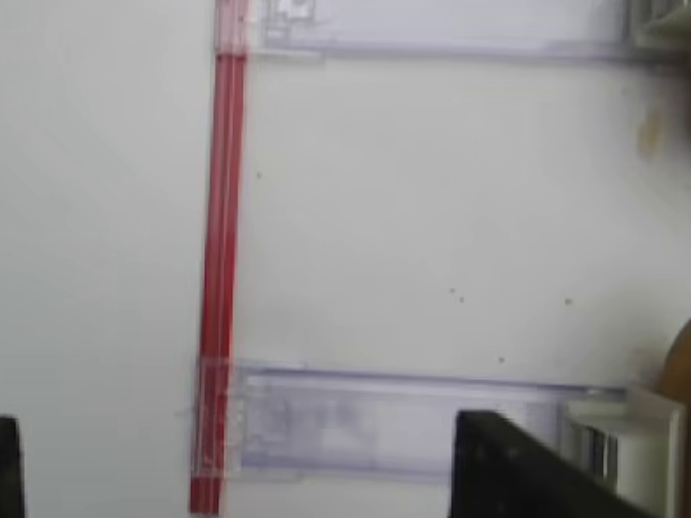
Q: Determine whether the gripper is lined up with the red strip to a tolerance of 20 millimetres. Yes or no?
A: no
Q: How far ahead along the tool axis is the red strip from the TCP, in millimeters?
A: 166 millimetres
